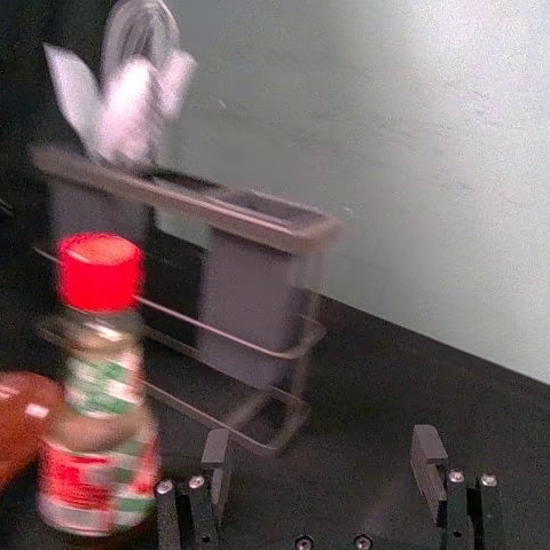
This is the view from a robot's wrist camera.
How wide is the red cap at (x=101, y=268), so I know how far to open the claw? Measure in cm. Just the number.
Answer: 3.4
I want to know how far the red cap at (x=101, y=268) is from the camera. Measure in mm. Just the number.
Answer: 182
